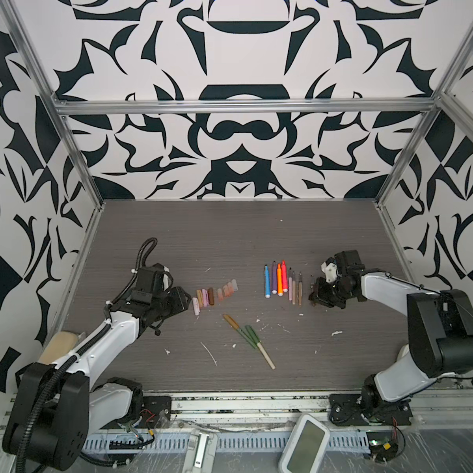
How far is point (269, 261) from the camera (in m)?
1.042
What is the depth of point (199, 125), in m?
1.028
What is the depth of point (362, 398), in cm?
69.5
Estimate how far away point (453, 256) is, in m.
0.884
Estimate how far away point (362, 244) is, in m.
1.111
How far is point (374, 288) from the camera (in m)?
0.652
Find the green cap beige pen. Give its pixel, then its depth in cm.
(251, 332), 87.8 cm
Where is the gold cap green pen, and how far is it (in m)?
(228, 319), 0.907 m
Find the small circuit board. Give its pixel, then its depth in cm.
(383, 445), 71.5 cm
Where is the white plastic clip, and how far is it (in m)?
(200, 456), 0.676 m
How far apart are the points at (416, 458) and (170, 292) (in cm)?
69.9
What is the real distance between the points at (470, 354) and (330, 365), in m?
0.414
